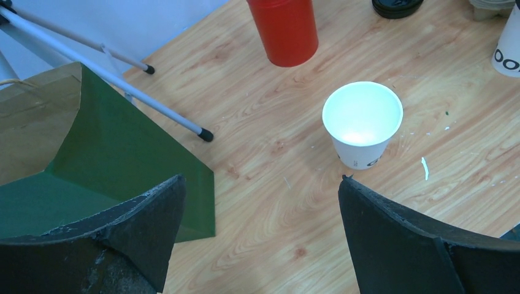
Q1. How far from the camera would you say the green bag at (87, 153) is?
a: 361 mm
b: 1031 mm
c: 610 mm
d: 213 mm
A1. d

Q2. Would you say the lidless white cup at (362, 114) is less than 520 mm from the gripper's fingertips?
a: Yes
b: No
A2. a

Q3. lateral delta fingertips to the green bag
a: right by 143 mm
b: left by 143 mm
A3. b

